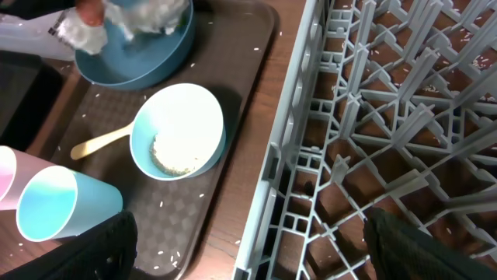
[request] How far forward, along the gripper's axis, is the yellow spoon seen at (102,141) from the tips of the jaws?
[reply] Roughly 26.1 centimetres ahead of the tips.
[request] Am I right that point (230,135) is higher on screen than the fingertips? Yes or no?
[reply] Yes.
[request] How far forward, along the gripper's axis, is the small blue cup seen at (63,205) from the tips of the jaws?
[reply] Roughly 17.8 centimetres ahead of the tips.
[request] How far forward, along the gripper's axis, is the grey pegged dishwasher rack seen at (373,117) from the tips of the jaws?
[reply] Roughly 19.0 centimetres ahead of the tips.
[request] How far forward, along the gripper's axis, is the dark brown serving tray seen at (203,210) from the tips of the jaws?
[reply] Roughly 16.4 centimetres ahead of the tips.
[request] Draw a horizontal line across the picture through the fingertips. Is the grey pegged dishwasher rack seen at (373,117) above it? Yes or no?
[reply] Yes.
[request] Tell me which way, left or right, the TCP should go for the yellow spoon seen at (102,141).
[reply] Pretty sure it's left.
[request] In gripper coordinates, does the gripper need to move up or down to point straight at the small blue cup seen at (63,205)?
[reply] In the end effector's frame, pointing straight at the small blue cup seen at (63,205) requires the gripper to move down.
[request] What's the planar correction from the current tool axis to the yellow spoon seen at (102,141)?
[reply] In the end effector's frame, pointing the fingers straight at the yellow spoon seen at (102,141) calls for a shift of 21.4 centimetres to the left and 8.7 centimetres down.
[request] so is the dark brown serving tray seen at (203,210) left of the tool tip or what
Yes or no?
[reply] Yes.
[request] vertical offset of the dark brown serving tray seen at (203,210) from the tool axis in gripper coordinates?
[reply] For the arm to point straight at the dark brown serving tray seen at (203,210), its up/down shift in the tool frame is 12.9 centimetres down.
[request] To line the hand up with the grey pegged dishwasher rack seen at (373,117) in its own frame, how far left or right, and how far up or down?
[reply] Go 13.8 centimetres to the right and 2.2 centimetres down.
